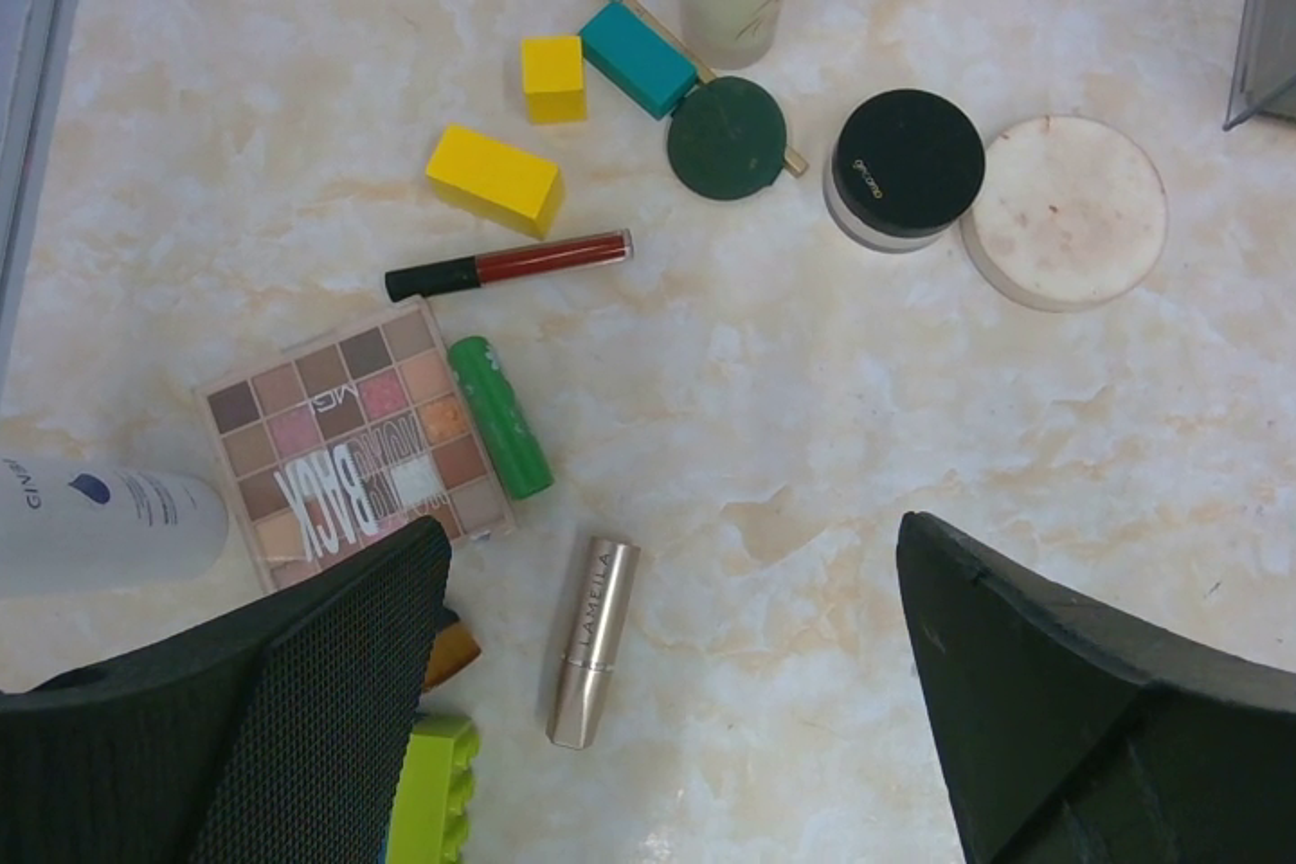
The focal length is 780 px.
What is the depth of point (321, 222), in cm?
33.6
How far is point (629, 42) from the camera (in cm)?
33.6
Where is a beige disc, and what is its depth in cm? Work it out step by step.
Position in the image: (1064, 225)
Edge pixels: (1036, 309), (1101, 125)
Size in the image = sqrt((1101 - 1036)**2 + (309 - 125)**2) = 195 px
True size ~ 8.8 cm
Distance = focal length * true size / size in the image = 780 * 8.8 / 195 = 35.2 cm
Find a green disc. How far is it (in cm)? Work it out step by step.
Position in the image: (724, 144)
Edge pixels: (726, 78), (726, 198)
Size in the image = 198 - 78 = 120 px
True size ~ 5.2 cm
Distance = focal length * true size / size in the image = 780 * 5.2 / 120 = 33.8 cm
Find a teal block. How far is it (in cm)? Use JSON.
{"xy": [629, 53], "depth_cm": 33.6}
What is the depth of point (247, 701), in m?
0.08
